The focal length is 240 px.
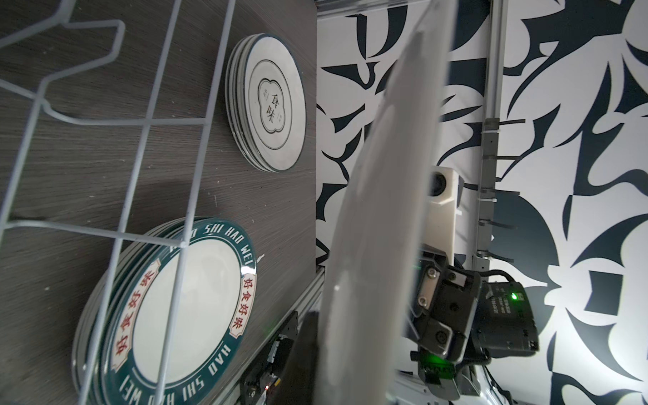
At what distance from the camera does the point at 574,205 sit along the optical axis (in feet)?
1.839

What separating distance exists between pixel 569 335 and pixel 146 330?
88.1 cm

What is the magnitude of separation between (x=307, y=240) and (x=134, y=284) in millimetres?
488

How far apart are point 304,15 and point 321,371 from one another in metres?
0.685

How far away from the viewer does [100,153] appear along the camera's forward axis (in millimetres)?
205

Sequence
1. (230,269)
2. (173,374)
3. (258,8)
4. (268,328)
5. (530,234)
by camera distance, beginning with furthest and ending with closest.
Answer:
(530,234), (268,328), (258,8), (230,269), (173,374)

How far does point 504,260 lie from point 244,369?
61.3 centimetres

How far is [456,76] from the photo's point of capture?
2.003 ft

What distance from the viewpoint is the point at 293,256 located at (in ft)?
1.941

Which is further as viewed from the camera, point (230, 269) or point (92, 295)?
point (230, 269)

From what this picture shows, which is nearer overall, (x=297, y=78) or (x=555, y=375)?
(x=297, y=78)

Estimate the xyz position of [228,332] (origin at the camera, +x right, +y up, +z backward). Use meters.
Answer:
(-0.120, -0.153, -0.311)

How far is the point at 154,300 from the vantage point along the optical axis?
22.5 centimetres

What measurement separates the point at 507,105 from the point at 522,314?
1.838 ft

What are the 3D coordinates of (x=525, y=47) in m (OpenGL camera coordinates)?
(0.483, 0.348, -0.550)

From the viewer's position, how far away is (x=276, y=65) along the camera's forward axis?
0.396 metres

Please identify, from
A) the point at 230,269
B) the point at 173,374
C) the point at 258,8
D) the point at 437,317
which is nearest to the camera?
the point at 437,317

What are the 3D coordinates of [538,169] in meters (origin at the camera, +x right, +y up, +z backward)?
(0.523, 0.077, -0.574)

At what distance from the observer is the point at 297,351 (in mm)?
76

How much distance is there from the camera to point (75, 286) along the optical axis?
0.656 ft

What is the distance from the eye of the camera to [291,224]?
1.856 ft

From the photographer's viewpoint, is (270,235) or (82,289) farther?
(270,235)

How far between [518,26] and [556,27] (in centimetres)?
7.6
